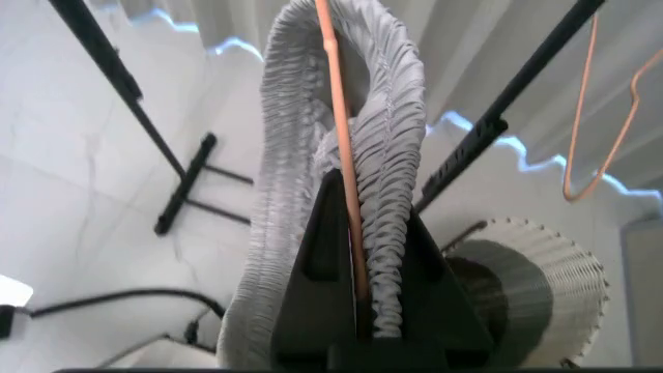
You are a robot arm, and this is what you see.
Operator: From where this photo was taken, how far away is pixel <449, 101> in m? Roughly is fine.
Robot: 1.3 meters.
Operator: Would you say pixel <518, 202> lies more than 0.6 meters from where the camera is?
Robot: Yes.
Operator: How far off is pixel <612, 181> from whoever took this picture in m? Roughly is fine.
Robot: 1.3 meters.
